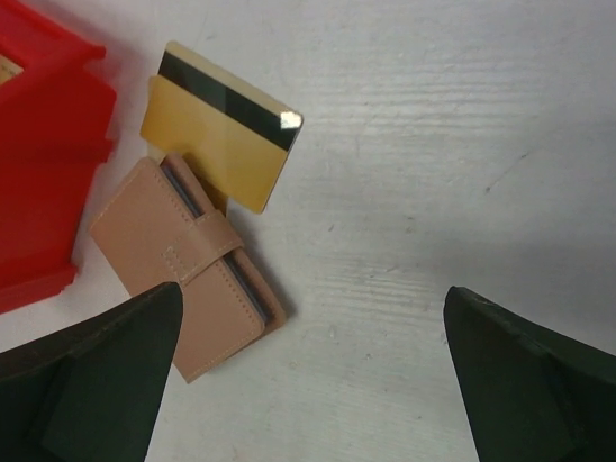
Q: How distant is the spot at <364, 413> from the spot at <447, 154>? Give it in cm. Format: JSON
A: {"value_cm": 13.1}
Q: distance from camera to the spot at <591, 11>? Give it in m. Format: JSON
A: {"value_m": 0.150}
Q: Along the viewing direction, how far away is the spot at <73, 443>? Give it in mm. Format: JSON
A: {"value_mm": 84}
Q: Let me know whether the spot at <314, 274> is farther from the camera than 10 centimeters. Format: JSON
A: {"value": true}
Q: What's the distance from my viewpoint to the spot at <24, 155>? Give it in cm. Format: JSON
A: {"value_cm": 21.2}
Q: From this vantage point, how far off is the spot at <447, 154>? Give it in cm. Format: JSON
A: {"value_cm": 18.0}
